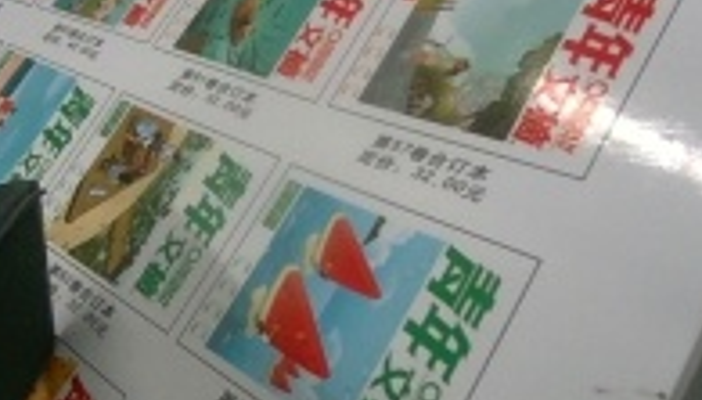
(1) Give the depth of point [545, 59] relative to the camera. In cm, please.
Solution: 7.9 centimetres
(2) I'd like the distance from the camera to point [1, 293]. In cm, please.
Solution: 7.6 centimetres
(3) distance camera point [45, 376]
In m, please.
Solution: 0.089 metres
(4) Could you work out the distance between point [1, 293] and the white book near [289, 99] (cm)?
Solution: 3.8 centimetres
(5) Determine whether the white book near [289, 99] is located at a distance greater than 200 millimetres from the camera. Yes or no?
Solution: No
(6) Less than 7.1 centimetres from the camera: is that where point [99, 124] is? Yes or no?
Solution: No
